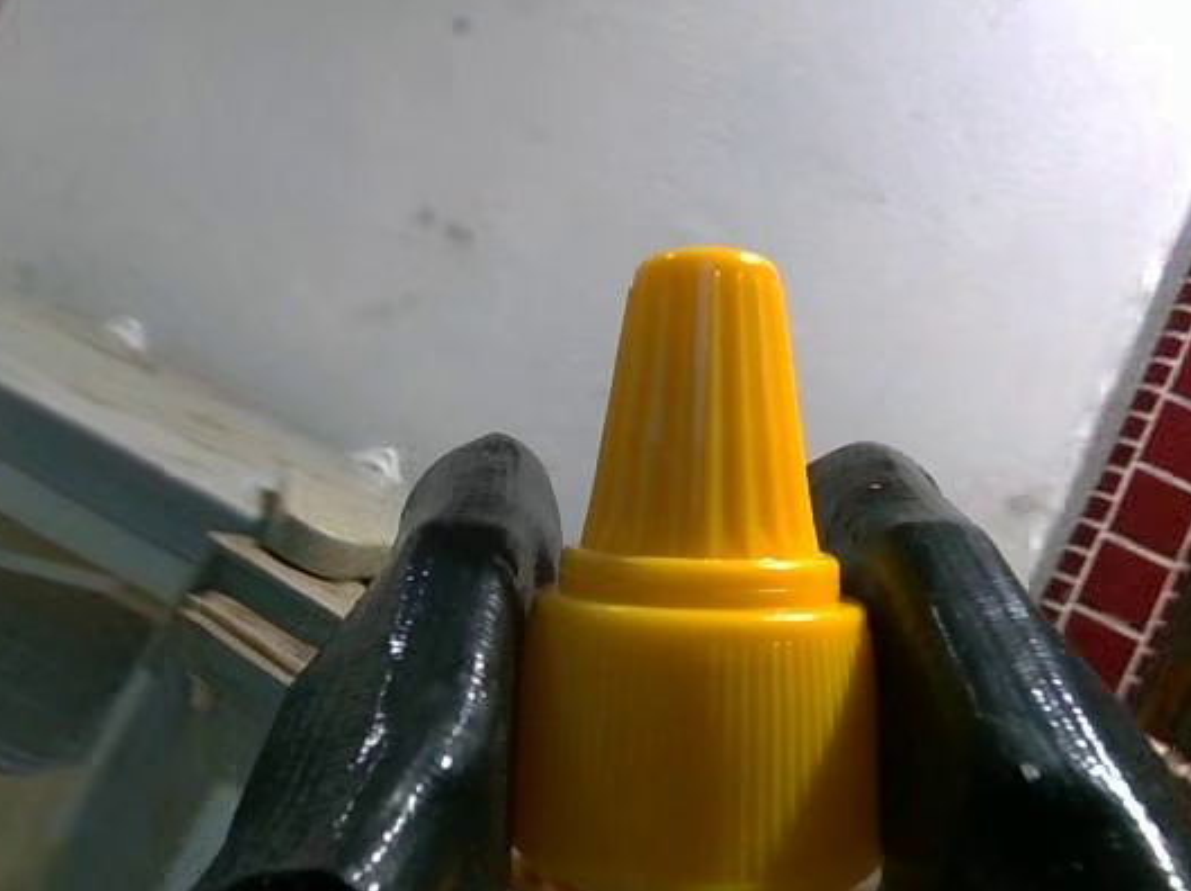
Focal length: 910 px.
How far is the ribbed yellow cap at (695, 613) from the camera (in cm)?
6.9
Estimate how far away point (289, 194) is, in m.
0.839
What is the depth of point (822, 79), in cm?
82.5
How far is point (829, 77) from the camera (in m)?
0.825
